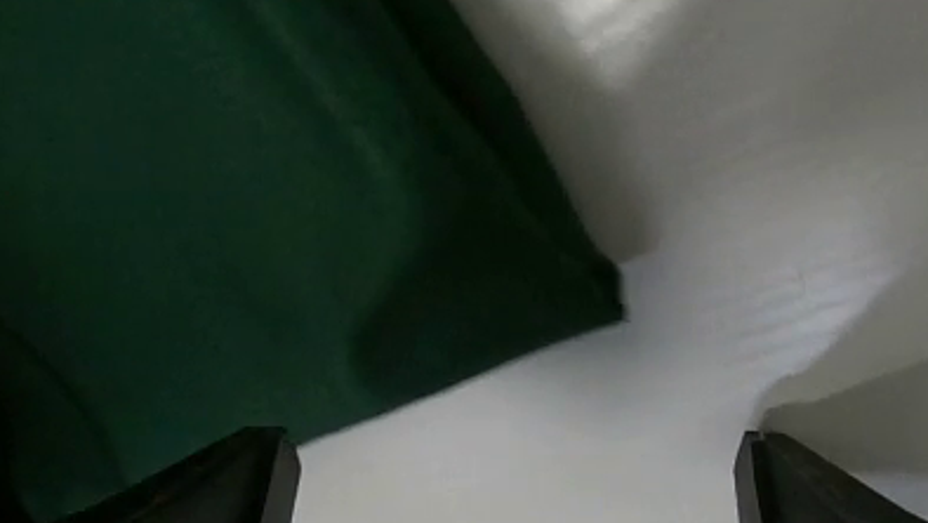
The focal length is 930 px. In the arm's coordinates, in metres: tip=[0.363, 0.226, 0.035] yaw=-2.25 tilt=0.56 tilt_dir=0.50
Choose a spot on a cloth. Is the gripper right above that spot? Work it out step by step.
Cloth: pixel (215, 182)
Going straight down, the gripper lands at: (566, 390)
Error right in the picture ≈ -0.066 m
Error up in the picture ≈ 0.028 m
Picture right, in the arm's axes = (cos(yaw), sin(yaw)) = (cos(-2.25), sin(-2.25)) = (-0.628, -0.778)
Picture up, in the arm's axes = (-sin(yaw), cos(yaw)) = (0.778, -0.628)
Move = error right * picture right + error up * picture up = -0.066 * (-0.628, -0.778) + 0.028 * (0.778, -0.628) = (0.063, 0.034) m
Target = tip + move = (0.363, 0.226) + (0.063, 0.034) = (0.426, 0.260) m
Distance to move = sqrt(0.063^2 + 0.034^2) = 0.072 m
Lined up (within 0.02 m)? 0.072 >= 0.02, so no
